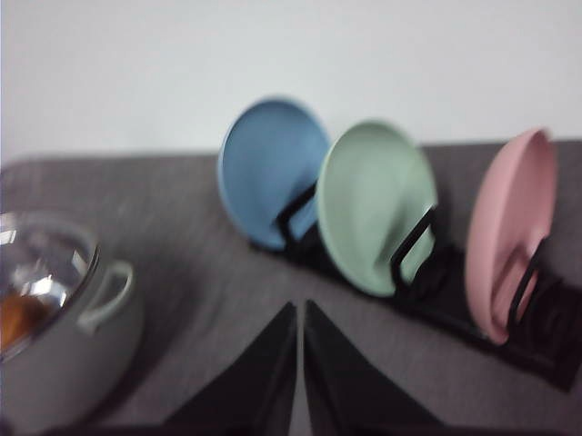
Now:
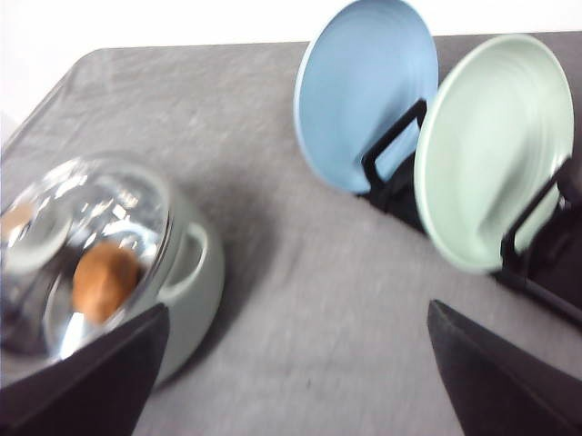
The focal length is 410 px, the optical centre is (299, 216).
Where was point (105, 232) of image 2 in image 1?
[19, 292]
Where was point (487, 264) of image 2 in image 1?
[384, 291]
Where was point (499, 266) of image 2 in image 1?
[393, 292]
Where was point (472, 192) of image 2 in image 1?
[365, 231]
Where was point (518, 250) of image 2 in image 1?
[407, 279]
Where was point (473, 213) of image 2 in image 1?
[368, 249]
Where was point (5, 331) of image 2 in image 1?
out of view
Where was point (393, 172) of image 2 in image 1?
[304, 233]
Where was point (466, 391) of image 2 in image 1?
on the gripper
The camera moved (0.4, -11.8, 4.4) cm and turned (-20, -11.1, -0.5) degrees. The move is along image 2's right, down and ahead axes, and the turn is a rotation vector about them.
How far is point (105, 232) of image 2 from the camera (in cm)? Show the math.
In image 1: (19, 292)
Lens distortion: small
Without the rotation = (19, 292) rotated by (20, 11.1, 0.5) degrees = (124, 145)
Shift in y = 145 - 232 = -87 px
Pixels from centre = 145 - 216 = -71 px
Depth = (focal length * move down - pixels from centre * move ahead) / shift = (410 * (-11.8) - (-71) * 4.4) / (-87) = (-4838 - (-312.4)) / (-87) = -4525.6 / (-87) = 52.0 cm
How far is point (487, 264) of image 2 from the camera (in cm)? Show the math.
In image 1: (384, 291)
Lens distortion: small
Without the rotation = (384, 291) rotated by (20, 11.1, 0.5) degrees = (472, 147)
Shift in y = 147 - 264 = -117 px
Pixels from centre = 147 - 216 = -69 px
Depth = (focal length * move down - pixels from centre * move ahead) / shift = (410 * (-11.8) - (-69) * 4.4) / (-117) = (-4838 - (-303.6)) / (-117) = -4534.4 / (-117) = 38.8 cm
